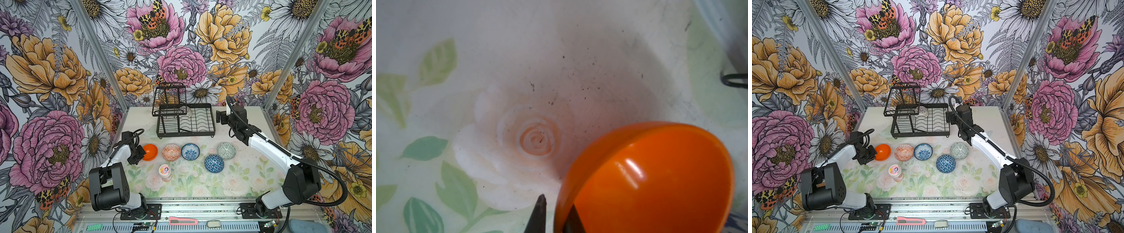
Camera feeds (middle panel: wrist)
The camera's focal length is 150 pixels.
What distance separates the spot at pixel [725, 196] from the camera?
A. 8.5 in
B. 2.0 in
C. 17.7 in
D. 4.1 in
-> D
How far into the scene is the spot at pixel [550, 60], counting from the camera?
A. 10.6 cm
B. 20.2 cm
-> A
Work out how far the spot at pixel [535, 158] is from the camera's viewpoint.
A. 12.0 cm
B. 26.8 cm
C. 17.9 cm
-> A
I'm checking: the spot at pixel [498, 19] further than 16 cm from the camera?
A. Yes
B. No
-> B
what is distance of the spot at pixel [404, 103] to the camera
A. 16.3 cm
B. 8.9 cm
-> B
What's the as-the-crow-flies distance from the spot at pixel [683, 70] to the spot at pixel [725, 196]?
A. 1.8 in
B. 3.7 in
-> B
